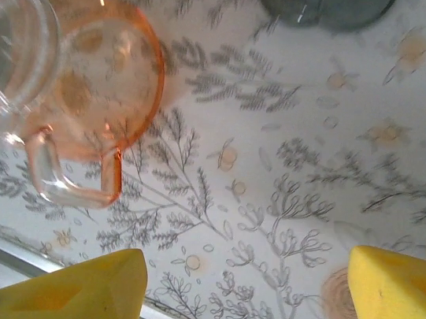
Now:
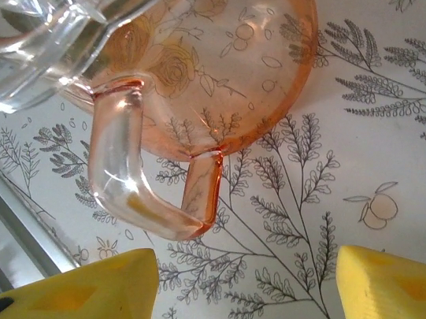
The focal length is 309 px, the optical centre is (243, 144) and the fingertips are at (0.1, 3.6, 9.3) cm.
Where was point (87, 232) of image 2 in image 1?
[45, 230]
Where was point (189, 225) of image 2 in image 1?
[104, 197]
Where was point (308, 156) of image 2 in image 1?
[180, 135]
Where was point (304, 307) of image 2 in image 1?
[199, 228]
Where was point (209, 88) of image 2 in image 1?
[105, 104]
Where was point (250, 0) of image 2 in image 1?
[116, 32]
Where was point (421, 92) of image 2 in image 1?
[235, 79]
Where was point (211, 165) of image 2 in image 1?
[112, 159]
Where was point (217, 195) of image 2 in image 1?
[121, 177]
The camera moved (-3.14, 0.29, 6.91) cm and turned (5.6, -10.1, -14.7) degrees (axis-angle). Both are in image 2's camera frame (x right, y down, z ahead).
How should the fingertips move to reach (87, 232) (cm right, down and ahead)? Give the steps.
Match in image 1: (45, 230)
Lens distortion: small
Without the rotation = (45, 230) rotated by (-5.6, 10.1, 14.7) degrees = (93, 210)
Parallax in y = 210 - 232 = -22 px
Pixels from centre = 210 - 144 = 66 px
Depth = (focal length * move down - pixels from centre * move ahead) / parallax = (309 * 0.29 - 66 * 6.91) / (-22) = (89.61 - 456.06) / (-22) = -366.45 / (-22) = 16.7 cm
Right of the camera = (x - centre x) * depth / focal length = (87 - 243) * 16.7 / 309 = -8.4 cm
Down from the camera = (y - centre y) * depth / focal length = (232 - 144) * 16.7 / 309 = 4.8 cm
Offset = (right, down, depth) - fingertips = (-8.4, 4.8, 16.7) - (0.1, 3.6, 9.3) = (-8.5, 1.2, 7.4) cm
Between the fingers? no
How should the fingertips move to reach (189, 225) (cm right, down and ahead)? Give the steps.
Match in image 1: (104, 197)
Lens distortion: small
Without the rotation = (104, 197) rotated by (-5.6, 10.1, 14.7) degrees = (151, 195)
Parallax in x = 151 - 189 = -38 px
Pixels from centre = 151 - 243 = -92 px
Depth = (focal length * move right - pixels from centre * move ahead) / parallax = (309 * (-3.14) - (-92) * 6.91) / (-38) = (-970.26 - (-635.72)) / (-38) = -334.54 / (-38) = 8.8 cm
Right of the camera = (x - centre x) * depth / focal length = (189 - 243) * 8.8 / 309 = -1.5 cm
Down from the camera = (y - centre y) * depth / focal length = (225 - 144) * 8.8 / 309 = 2.3 cm
Offset = (right, down, depth) - fingertips = (-1.5, 2.3, 8.8) - (0.1, 3.6, 9.3) = (-1.6, -1.3, -0.5) cm
Between the fingers? maybe
